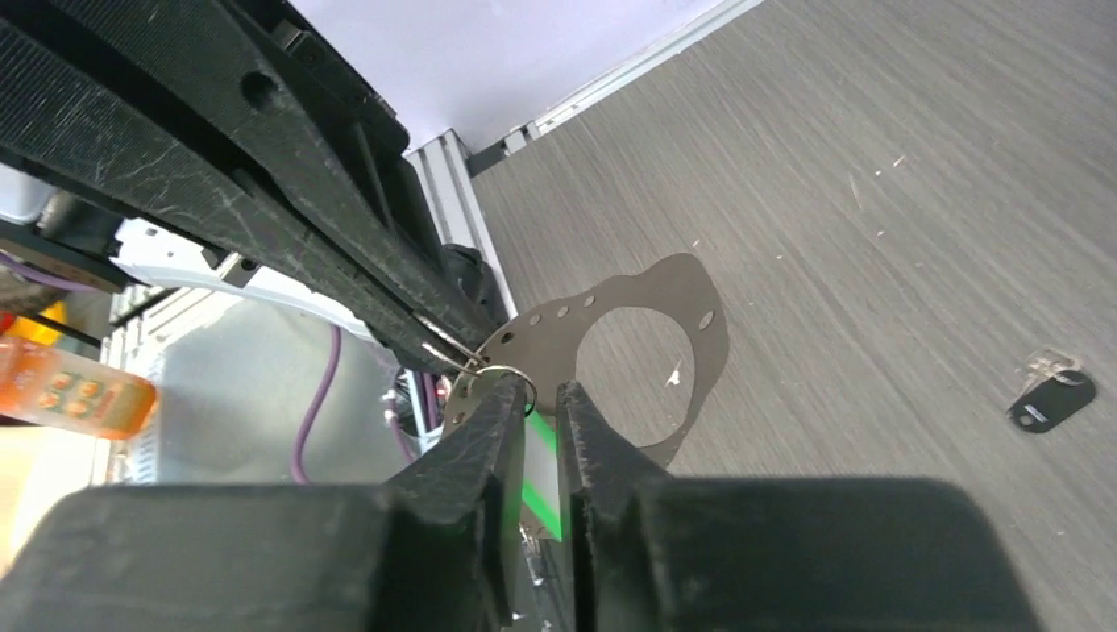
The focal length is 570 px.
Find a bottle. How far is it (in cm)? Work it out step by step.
Location: (63, 391)
Opposite edges: (64, 428), (81, 357)
Size in the image = √((81 - 64)² + (428 - 357)²) = 73 px
True size ≈ 7.7 cm
Distance from the camera = focal length · true size / size in the image = 570 · 7.7 / 73 = 60.1 cm
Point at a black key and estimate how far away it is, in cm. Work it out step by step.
Location: (1064, 391)
Opposite edges: (1015, 426), (1089, 377)
Size in the image = √((1089 - 1015)² + (426 - 377)²) = 89 px
True size ≈ 5.0 cm
Distance from the camera = focal length · true size / size in the image = 570 · 5.0 / 89 = 32.0 cm
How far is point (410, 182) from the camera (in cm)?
18.2
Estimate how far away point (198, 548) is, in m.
0.03
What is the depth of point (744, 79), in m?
0.54
